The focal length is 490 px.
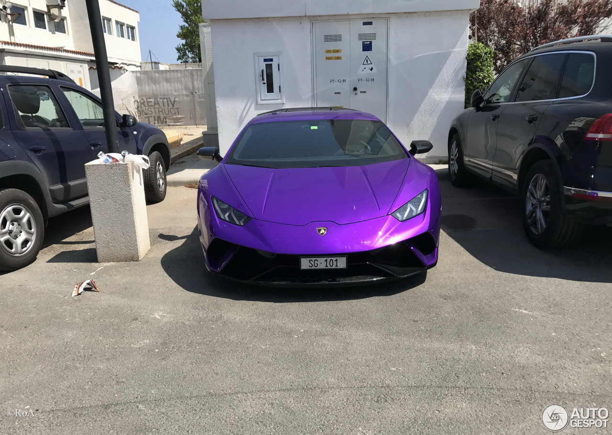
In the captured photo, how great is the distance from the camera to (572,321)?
11.0 feet

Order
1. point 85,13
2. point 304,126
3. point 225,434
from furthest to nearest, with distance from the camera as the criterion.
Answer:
point 85,13 > point 304,126 > point 225,434

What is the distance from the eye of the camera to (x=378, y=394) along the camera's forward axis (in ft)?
8.60

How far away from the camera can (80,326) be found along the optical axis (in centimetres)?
349

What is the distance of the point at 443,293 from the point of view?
386 cm

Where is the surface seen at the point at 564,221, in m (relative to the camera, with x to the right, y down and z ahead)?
(2.29, 0.03, 4.34)

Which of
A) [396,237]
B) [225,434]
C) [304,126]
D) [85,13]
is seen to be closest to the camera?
[225,434]

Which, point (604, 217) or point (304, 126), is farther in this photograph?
point (304, 126)

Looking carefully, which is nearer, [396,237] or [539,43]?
[396,237]

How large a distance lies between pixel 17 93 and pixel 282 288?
3.56 meters

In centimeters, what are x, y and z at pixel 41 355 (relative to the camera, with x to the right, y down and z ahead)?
(-168, 88, 311)

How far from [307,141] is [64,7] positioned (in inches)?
1366

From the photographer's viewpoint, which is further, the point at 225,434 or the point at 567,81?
the point at 567,81

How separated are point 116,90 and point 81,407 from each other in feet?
58.0

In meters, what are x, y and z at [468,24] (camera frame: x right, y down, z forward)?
(3.00, -3.57, 9.05)

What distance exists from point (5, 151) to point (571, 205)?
5.04m

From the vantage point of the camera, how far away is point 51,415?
8.28 ft

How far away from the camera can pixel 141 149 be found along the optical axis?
22.5 ft

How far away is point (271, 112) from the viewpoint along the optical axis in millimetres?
5910

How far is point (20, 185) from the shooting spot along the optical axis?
15.9 ft

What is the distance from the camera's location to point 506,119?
216 inches

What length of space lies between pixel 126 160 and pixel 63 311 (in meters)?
1.59

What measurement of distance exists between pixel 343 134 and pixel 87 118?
11.2 ft
